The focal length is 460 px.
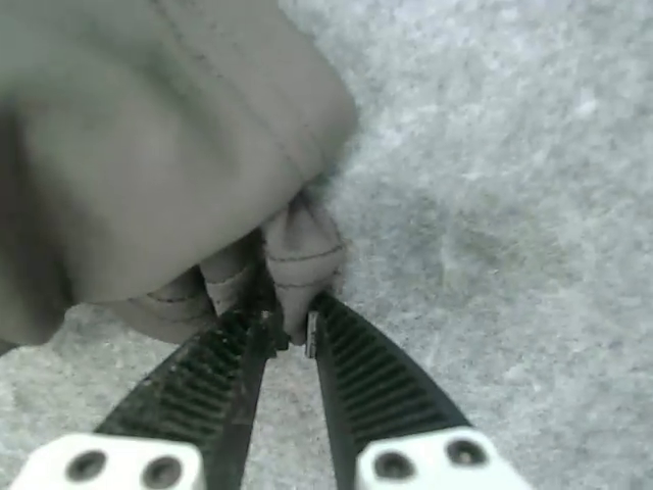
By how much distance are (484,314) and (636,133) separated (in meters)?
0.057

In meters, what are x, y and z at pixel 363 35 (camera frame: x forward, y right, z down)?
(0.095, 0.009, -0.042)

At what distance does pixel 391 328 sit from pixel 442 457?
59mm

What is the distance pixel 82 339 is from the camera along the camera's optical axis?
0.139 metres

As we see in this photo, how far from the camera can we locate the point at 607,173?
10.8 cm

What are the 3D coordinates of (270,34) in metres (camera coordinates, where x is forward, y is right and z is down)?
(0.091, -0.010, -0.040)

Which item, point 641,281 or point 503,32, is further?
point 641,281

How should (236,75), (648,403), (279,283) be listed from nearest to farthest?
(236,75), (279,283), (648,403)

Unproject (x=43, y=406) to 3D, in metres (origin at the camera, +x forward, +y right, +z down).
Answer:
(0.156, -0.093, 0.056)

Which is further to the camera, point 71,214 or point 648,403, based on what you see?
point 648,403

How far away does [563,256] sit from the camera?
119mm

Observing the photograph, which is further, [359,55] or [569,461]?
[569,461]

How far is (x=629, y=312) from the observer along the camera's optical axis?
0.417 feet

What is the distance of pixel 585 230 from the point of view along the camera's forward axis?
0.378ft

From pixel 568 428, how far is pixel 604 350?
33 millimetres

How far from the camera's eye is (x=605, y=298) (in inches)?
4.93

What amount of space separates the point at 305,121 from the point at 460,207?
0.045 m

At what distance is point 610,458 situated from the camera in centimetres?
15.7

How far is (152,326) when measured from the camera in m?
0.131

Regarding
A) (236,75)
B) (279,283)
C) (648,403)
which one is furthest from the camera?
(648,403)

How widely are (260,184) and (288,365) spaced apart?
6.7 cm

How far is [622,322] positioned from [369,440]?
0.089 meters

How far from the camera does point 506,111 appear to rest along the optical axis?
0.102 meters
